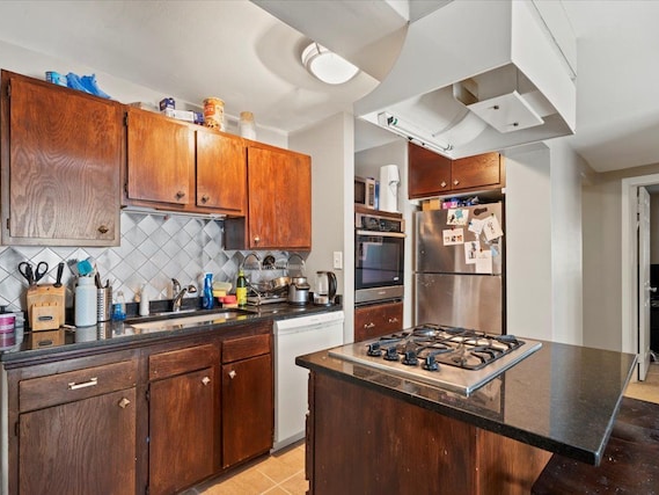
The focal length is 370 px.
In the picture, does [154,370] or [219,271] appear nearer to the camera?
[154,370]

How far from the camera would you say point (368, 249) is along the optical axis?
2.94 m

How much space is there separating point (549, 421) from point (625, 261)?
3.86 m

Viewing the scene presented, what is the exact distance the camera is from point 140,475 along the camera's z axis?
1.76 m

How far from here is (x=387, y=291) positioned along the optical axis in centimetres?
311

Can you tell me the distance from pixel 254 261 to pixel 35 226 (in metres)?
1.41

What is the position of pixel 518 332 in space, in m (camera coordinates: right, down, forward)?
(1.38, 0.62, 2.74)

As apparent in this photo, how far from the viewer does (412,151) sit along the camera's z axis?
11.1 feet

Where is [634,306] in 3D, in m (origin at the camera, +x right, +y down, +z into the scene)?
(3.09, 0.60, 3.81)

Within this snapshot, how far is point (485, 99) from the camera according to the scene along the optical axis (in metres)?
1.22

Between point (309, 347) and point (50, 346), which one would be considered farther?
point (309, 347)

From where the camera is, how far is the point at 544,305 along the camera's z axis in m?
2.63

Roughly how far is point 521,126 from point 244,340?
5.74 feet

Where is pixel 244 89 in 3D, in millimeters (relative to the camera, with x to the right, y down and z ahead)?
(-536, -998, 2361)

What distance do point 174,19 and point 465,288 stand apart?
2.62m

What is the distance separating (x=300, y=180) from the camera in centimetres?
287

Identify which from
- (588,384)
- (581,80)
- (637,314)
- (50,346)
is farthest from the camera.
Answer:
(637,314)

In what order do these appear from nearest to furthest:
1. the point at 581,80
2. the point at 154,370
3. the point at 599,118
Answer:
1. the point at 154,370
2. the point at 581,80
3. the point at 599,118

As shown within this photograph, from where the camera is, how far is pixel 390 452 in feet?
3.81

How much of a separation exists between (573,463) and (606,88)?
212cm

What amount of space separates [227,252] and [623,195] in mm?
4027

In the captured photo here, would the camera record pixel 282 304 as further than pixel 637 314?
No

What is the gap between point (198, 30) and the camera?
68.8 inches
